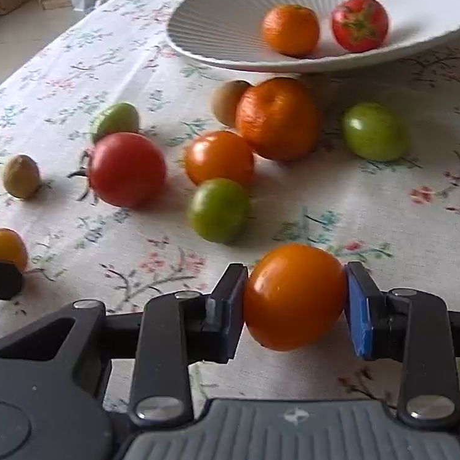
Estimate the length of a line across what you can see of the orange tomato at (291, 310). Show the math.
Actual size ~ 3.2 cm
Opposite edges: (282, 351), (307, 245)
Apparent size = sqrt((307 - 282)**2 + (351 - 245)**2) = 109 px
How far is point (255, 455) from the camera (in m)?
0.05
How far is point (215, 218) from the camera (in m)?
0.18
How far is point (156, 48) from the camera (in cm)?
34.0
